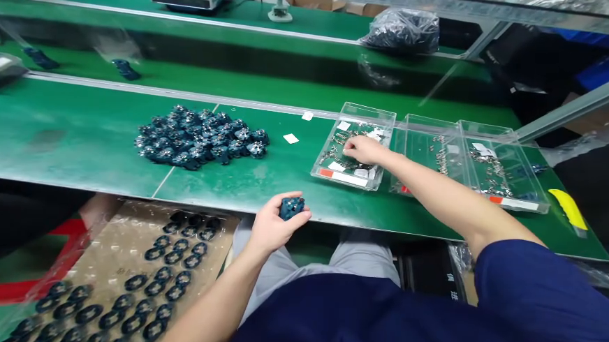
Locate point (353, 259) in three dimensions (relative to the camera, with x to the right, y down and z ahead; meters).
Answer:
(0.139, 0.327, 0.645)

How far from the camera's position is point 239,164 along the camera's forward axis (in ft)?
1.828

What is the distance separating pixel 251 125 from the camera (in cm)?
62.0

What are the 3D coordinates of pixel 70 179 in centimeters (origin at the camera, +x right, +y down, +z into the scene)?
(-54.2, 2.3, 51.6)

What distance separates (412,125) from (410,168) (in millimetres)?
368

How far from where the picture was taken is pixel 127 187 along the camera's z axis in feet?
1.689

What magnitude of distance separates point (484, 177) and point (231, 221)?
0.813m

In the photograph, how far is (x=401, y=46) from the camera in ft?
2.812

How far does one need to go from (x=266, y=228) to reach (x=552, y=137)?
1821 millimetres

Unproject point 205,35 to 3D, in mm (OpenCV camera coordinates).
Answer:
(-530, -968, 1102)

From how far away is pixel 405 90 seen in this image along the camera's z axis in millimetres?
1242

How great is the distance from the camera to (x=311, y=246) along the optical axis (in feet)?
3.703

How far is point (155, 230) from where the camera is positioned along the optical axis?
0.801 m

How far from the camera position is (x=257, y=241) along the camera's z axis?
1.156 feet

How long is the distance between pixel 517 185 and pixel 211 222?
0.967 meters

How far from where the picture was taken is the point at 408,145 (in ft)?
2.112
